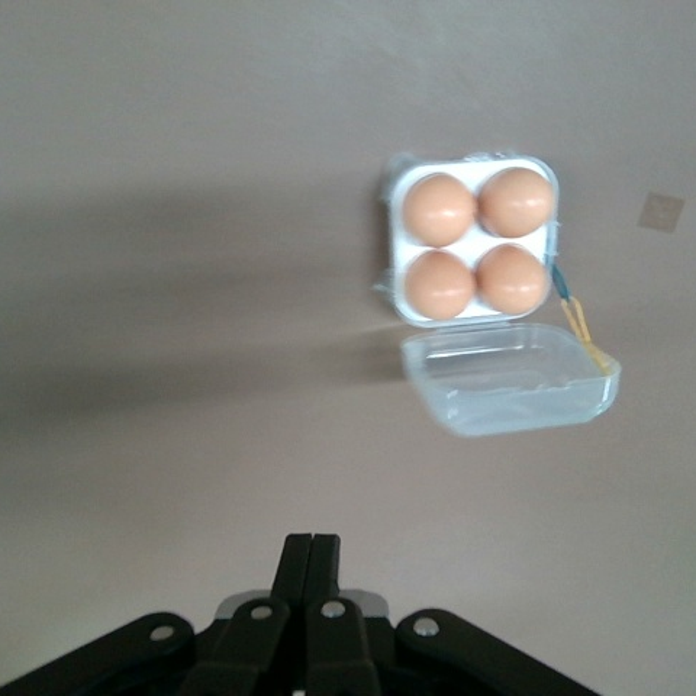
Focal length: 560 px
Does the top egg at pixel (438, 210) surpass 2 in in width? no
Depth reading at the top egg at pixel (438, 210)? Round it. The z-distance from the camera to the top egg at pixel (438, 210) is 12 in.
